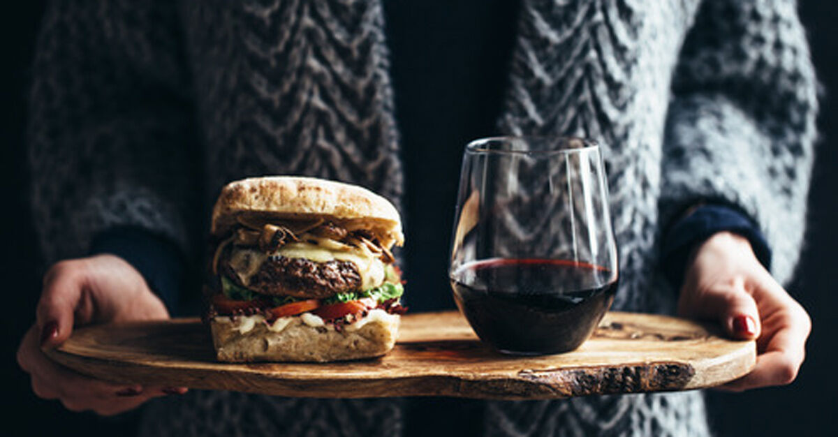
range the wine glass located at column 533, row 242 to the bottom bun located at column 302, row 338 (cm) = 13.6
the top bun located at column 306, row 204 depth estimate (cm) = 63.3
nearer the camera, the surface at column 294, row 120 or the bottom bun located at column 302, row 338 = bottom bun located at column 302, row 338
